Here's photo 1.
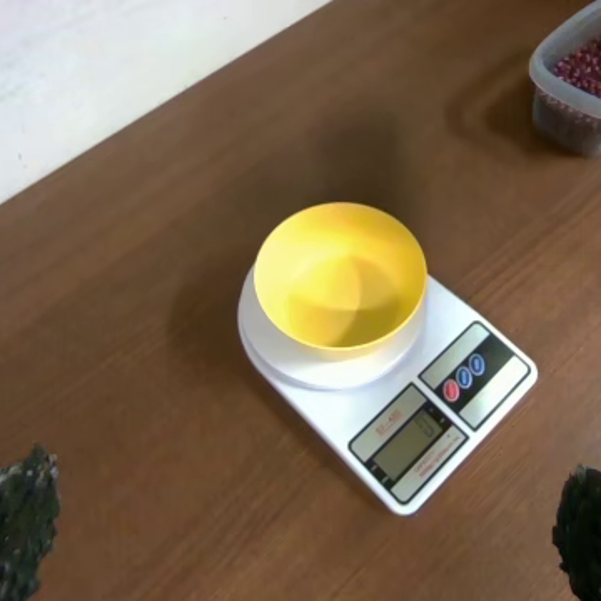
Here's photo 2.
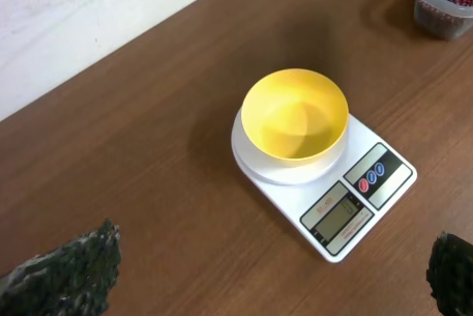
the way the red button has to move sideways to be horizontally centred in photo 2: left.
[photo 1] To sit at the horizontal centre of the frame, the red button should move left.
